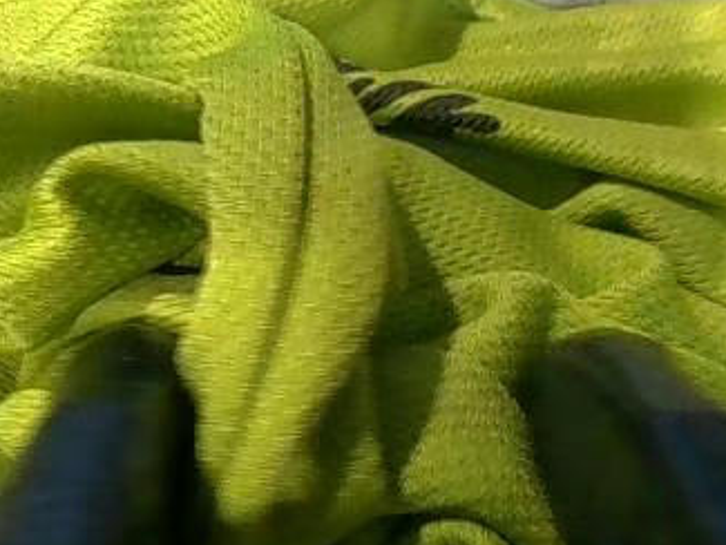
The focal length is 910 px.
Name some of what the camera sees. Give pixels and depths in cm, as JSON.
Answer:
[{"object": "green fabric", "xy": [282, 228], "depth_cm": 8.1}]

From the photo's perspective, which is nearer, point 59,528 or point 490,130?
point 59,528

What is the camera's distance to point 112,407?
0.074 m

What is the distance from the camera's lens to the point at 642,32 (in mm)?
155

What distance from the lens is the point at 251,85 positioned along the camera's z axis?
8.9 cm

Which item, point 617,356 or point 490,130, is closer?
point 617,356

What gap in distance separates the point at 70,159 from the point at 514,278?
5.0 cm

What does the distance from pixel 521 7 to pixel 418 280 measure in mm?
95

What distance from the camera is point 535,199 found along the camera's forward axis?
0.129 m

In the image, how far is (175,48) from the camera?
9.8 cm

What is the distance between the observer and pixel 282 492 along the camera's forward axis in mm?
78

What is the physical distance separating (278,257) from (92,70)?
3.0cm

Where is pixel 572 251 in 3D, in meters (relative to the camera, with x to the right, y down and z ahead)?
(0.027, -0.003, 0.118)

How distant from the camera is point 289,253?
81mm

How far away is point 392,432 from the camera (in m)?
0.087

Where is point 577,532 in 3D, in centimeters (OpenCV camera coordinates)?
(2.0, 2.5, 8.6)

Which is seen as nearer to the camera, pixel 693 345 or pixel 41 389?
pixel 41 389

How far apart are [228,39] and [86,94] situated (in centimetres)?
1.6
